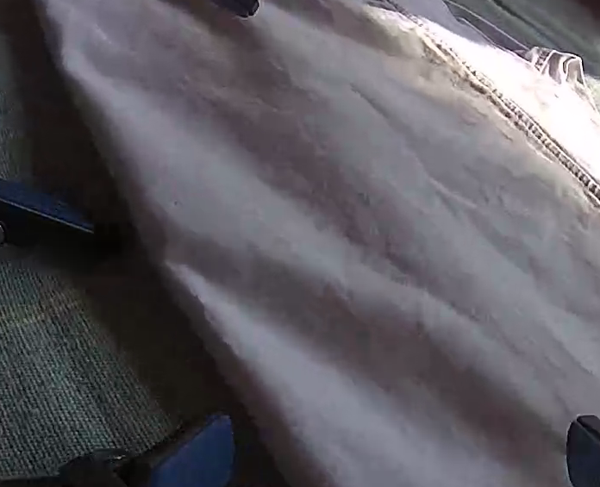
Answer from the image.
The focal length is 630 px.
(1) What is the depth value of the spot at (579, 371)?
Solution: 19.5 cm.
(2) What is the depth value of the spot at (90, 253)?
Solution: 19.8 cm.
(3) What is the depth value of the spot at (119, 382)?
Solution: 17.2 cm.
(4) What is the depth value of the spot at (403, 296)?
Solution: 20.6 cm.
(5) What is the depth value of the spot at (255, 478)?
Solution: 16.1 cm.
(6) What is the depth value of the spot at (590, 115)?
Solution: 33.5 cm.
